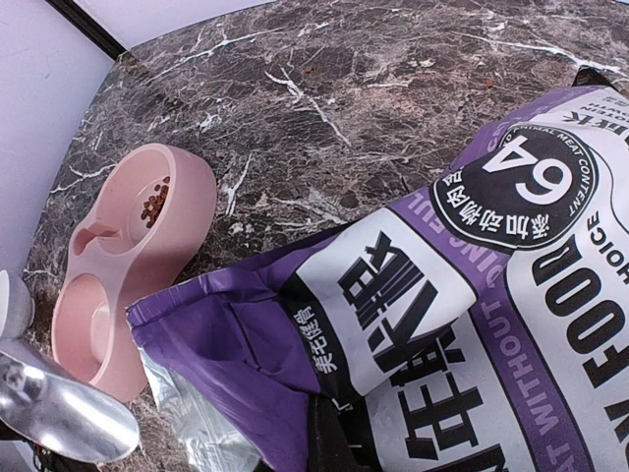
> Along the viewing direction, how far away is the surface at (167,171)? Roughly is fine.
The camera is 36 centimeters from the surface at (167,171).
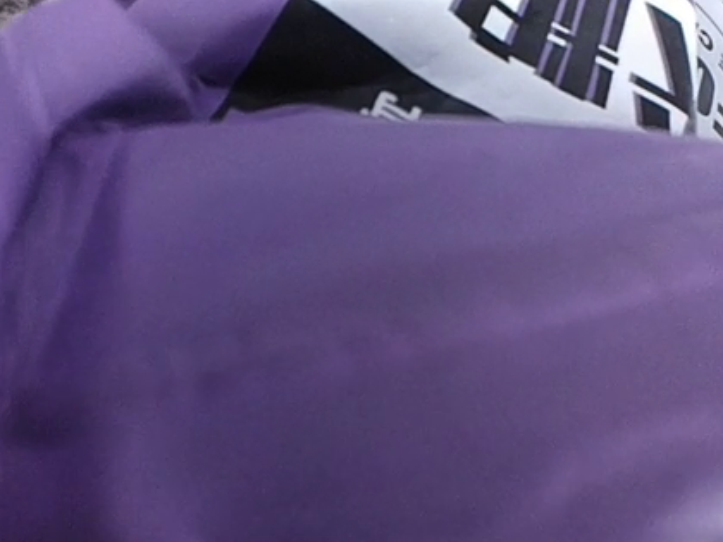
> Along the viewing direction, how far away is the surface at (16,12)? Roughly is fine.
The camera is 13 centimeters from the surface at (16,12).
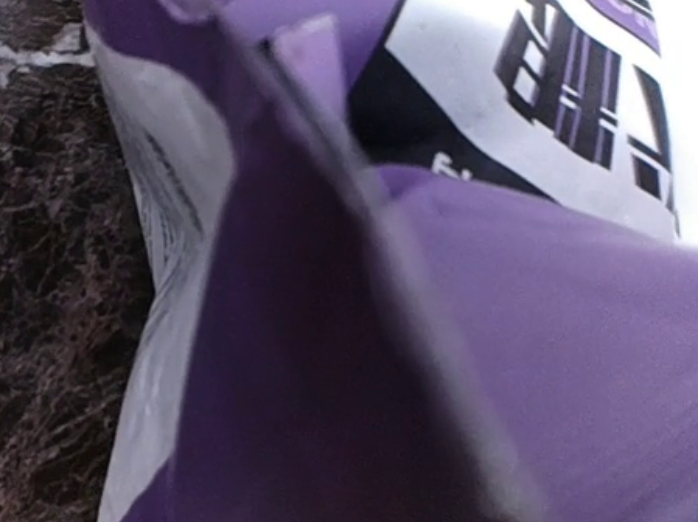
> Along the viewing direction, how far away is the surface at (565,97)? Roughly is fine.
The camera is 8 centimeters from the surface at (565,97).
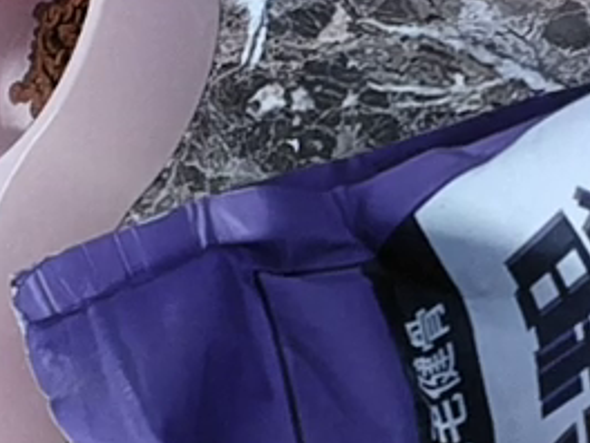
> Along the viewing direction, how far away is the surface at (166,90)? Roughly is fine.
The camera is 29 centimeters from the surface at (166,90).
